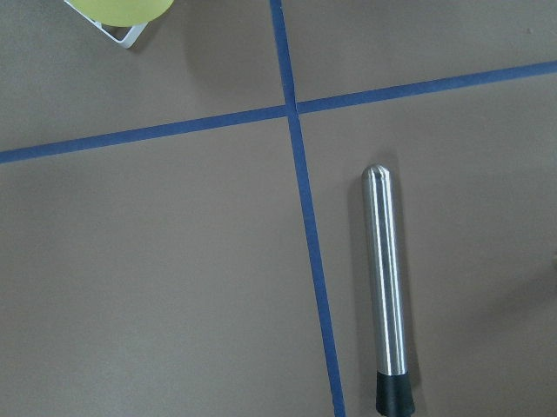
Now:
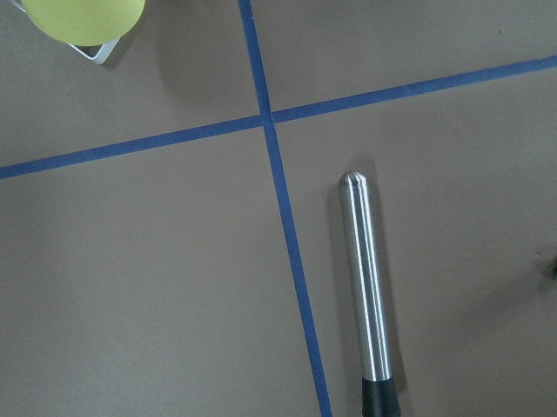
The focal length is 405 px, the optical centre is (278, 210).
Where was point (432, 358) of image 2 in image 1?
[447, 355]
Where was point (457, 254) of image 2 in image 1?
[476, 252]
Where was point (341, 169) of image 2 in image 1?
[364, 163]
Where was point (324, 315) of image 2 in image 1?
[340, 308]
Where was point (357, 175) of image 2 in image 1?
[380, 168]
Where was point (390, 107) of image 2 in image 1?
[415, 102]
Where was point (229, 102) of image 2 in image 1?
[254, 91]
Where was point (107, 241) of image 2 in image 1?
[127, 226]
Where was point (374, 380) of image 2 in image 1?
[390, 374]
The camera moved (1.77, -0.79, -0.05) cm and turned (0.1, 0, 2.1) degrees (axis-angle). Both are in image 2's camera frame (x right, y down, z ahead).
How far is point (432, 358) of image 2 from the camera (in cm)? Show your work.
Same point in image 1: (447, 355)
Lens distortion: small
Corrected for the turn = (447, 355) rotated by (-0.1, 0, -2.1) degrees = (452, 350)
Parallax in x = 452 - 432 = 20 px
Pixels from centre = 452 - 278 = 174 px
Depth = (focal length * move right - pixels from centre * move ahead) / parallax = (405 * 1.77 - 174 * (-0.05)) / 20 = (716.85 - (-8.7)) / 20 = 725.55 / 20 = 36.3 cm
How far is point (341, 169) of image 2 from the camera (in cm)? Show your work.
Same point in image 1: (364, 163)
Lens distortion: small
Corrected for the turn = (364, 163) rotated by (-0.1, 0, -2.1) degrees = (362, 161)
Parallax in x = 362 - 341 = 21 px
Pixels from centre = 362 - 278 = 84 px
Depth = (focal length * move right - pixels from centre * move ahead) / parallax = (405 * 1.77 - 84 * (-0.05)) / 21 = (716.85 - (-4.2)) / 21 = 721.05 / 21 = 34.3 cm
